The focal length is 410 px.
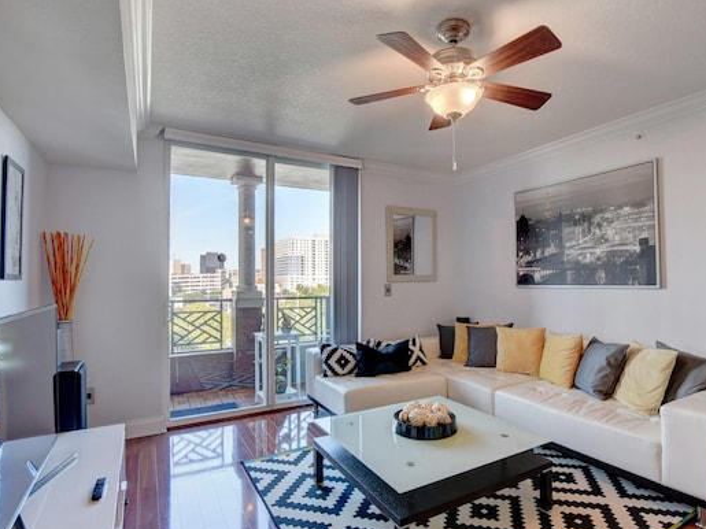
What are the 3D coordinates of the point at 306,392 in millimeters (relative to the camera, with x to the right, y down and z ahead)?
(-456, 1302, 4201)

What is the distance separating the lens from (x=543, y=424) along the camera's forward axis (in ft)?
8.94

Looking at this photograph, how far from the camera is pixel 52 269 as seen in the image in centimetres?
312

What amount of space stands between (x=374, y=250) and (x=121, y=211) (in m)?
2.36

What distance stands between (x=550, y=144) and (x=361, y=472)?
10.9ft

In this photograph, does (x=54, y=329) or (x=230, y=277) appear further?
(x=230, y=277)

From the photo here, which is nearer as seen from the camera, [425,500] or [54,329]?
[425,500]

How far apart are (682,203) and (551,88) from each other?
130 centimetres

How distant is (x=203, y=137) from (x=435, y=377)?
2.92 meters

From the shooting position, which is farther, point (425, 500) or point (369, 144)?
point (369, 144)

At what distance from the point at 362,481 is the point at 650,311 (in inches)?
101

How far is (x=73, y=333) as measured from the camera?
3.36 metres

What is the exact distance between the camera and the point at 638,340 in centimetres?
306

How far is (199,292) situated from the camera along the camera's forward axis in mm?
3903

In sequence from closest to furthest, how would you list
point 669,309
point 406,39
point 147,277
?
point 406,39, point 669,309, point 147,277

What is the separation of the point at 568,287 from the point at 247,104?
3.12 m

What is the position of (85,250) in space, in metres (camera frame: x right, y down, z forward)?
(-2.07, -0.11, 3.41)

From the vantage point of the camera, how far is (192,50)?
2.35 m

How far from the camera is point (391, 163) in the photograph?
4.53m

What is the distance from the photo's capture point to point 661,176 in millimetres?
2924

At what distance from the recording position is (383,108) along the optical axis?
121 inches

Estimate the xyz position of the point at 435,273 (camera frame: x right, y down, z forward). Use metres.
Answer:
(1.00, 0.11, 4.84)

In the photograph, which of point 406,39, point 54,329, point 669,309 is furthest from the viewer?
point 669,309
